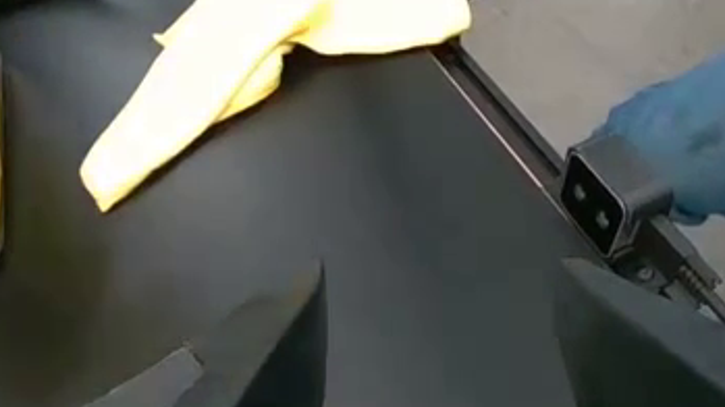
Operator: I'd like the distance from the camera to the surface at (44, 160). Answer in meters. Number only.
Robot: 0.440
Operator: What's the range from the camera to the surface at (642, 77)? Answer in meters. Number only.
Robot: 1.444
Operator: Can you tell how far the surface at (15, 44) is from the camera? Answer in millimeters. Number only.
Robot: 522
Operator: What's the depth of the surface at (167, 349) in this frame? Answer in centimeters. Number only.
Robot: 34.0
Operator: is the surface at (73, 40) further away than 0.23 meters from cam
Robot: yes
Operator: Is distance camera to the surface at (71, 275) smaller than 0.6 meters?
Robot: yes
